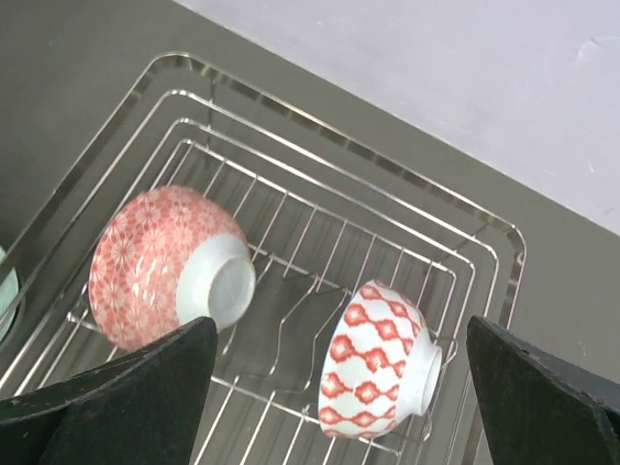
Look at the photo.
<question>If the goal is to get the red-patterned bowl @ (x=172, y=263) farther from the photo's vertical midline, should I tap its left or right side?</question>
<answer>Right</answer>
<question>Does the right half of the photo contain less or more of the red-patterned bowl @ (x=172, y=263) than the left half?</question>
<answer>Less</answer>
